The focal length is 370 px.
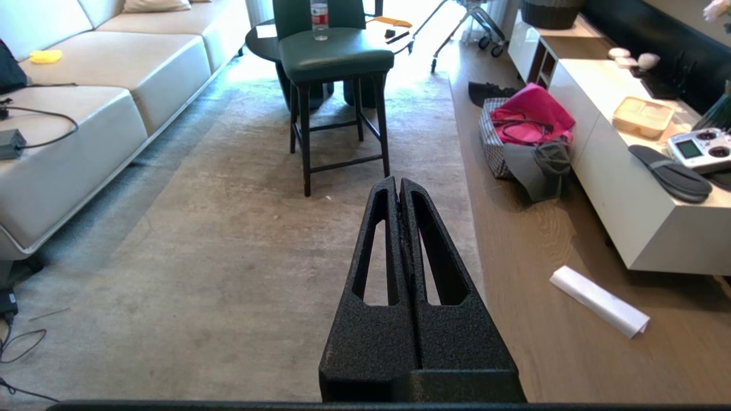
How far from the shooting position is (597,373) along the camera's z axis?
3.585 feet

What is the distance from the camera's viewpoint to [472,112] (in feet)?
7.467

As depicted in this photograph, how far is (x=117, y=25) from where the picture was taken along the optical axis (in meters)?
2.238

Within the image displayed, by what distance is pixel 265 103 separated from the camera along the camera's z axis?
2.330m

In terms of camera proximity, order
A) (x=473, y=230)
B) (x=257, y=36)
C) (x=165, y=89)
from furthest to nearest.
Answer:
(x=257, y=36) > (x=165, y=89) > (x=473, y=230)

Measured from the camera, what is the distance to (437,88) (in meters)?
2.529

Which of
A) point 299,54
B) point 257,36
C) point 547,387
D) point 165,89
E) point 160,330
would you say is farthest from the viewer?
point 257,36

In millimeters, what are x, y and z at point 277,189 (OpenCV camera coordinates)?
(-406, -106, 1725)

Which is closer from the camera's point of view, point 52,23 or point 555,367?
point 555,367

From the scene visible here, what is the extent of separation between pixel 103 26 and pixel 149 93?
0.942m

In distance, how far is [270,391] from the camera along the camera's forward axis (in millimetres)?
1061

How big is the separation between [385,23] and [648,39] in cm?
137.1

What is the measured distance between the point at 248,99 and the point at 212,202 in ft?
3.261

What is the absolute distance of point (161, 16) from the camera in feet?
7.714

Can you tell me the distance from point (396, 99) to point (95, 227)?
70.17 inches

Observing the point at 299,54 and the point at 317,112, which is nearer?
the point at 299,54

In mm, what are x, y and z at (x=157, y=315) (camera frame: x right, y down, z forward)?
(-691, 347, 1230)

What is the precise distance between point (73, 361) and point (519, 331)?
1388 millimetres

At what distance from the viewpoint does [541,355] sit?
1.136 meters

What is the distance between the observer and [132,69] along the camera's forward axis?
1769 mm

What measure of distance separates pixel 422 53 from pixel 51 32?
2380 mm

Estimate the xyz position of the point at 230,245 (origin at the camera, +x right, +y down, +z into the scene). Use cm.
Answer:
(-53.2, 13.1, 146.5)

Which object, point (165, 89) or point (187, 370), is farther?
point (165, 89)
